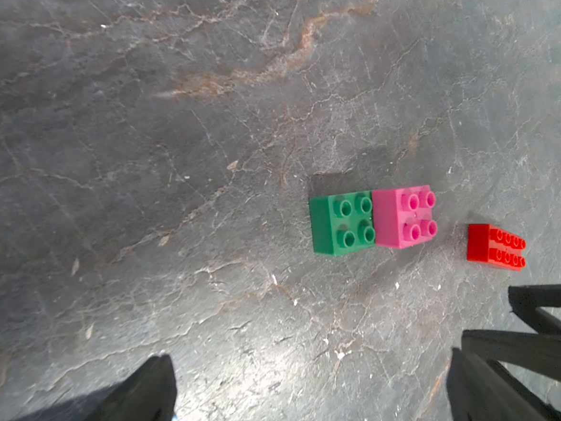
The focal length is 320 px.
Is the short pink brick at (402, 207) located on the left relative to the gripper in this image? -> no
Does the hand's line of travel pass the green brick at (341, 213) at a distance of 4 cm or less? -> yes
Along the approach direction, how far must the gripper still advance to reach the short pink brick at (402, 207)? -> 9.6 cm from the fingertips.
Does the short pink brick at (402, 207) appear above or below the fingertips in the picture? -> The short pink brick at (402, 207) appears above the fingertips in the picture.
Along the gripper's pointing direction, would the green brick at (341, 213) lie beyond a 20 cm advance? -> no
